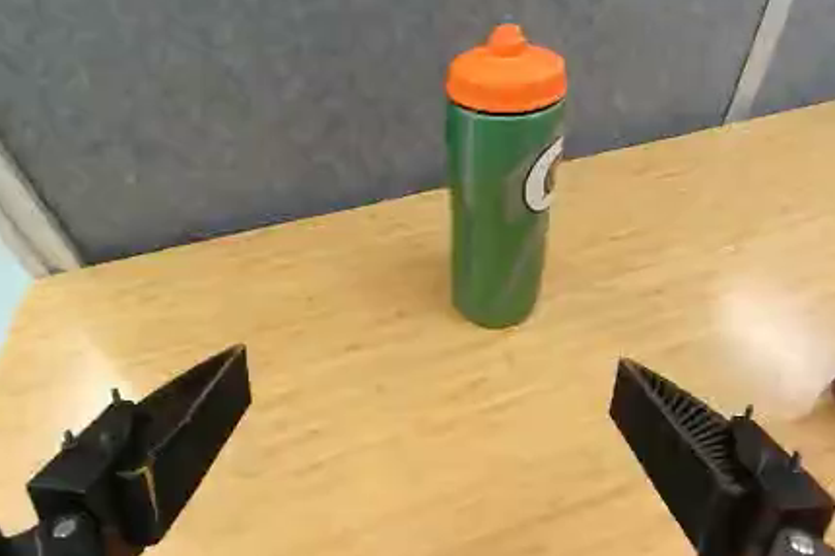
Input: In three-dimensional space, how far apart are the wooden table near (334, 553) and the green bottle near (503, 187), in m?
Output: The real-world distance between the wooden table near (334, 553) and the green bottle near (503, 187) is approximately 0.237 metres.
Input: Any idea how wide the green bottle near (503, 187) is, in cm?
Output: The physical width of the green bottle near (503, 187) comes out to 6.6 centimetres.
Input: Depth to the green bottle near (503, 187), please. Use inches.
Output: Along the camera's viewing axis, the green bottle near (503, 187) is 11.2 inches out.
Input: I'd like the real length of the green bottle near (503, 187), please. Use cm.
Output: At its longest, the green bottle near (503, 187) measures roughly 21.8 centimetres.
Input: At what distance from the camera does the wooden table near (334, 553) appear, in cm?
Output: The camera is separated from the wooden table near (334, 553) by 26.3 centimetres.
